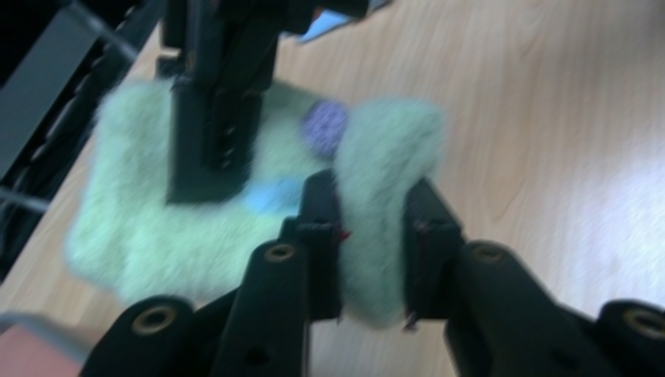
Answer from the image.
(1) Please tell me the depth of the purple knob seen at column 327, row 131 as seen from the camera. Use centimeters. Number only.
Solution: 9.8
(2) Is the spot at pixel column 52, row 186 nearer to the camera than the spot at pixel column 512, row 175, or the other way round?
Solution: spot at pixel column 512, row 175
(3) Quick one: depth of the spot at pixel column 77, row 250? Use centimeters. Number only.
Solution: 9.8
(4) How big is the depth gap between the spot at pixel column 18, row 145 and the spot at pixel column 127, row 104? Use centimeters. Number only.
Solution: 120.7
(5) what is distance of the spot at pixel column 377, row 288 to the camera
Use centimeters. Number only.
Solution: 8.5
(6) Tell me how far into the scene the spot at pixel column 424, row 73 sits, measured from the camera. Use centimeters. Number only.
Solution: 27.3
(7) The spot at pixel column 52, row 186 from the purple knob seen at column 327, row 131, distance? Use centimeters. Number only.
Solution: 182.4
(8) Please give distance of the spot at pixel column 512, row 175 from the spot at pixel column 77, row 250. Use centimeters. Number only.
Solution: 22.3
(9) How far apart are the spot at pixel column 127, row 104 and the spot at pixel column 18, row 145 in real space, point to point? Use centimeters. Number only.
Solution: 167.6
